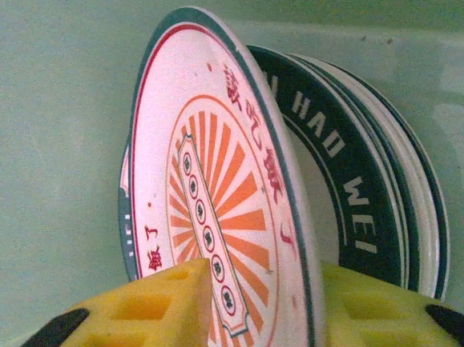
What is the distance between the camera and the orange sunburst plate at (214, 179) (m)? Digits only. Answer: 0.122
Sideways, where's the orange sunburst plate at (214, 179) compared to the fingertips (m)? Digits only. Positive means left. Answer: +0.015
